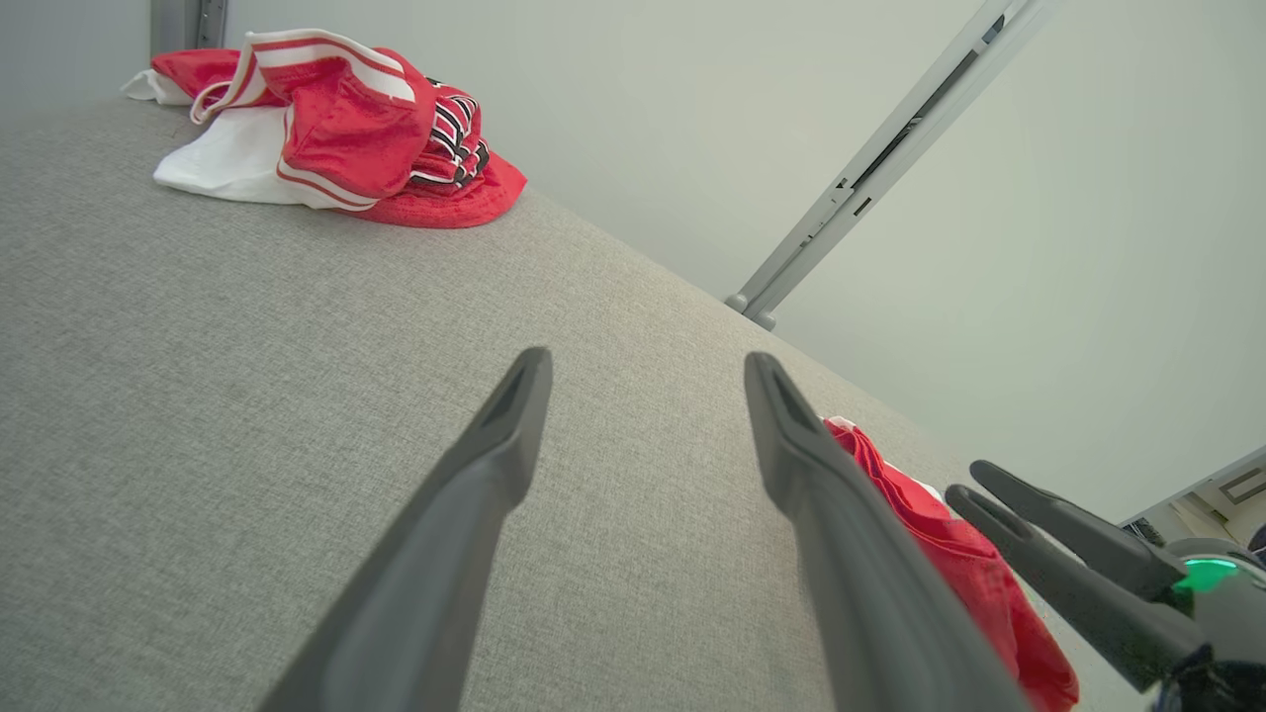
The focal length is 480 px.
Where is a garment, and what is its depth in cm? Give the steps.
Location: (344, 134)
Endpoints: (313, 206), (339, 35)
Apparent size = √((339 - 313)² + (206 - 35)²) = 173 px
Actual size ≈ 8.9 cm
Distance = focal length · actual size / apparent size = 480 · 8.9 / 173 = 24.7 cm
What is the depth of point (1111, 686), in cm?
38.7
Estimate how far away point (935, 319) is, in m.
0.880
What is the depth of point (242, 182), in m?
0.259
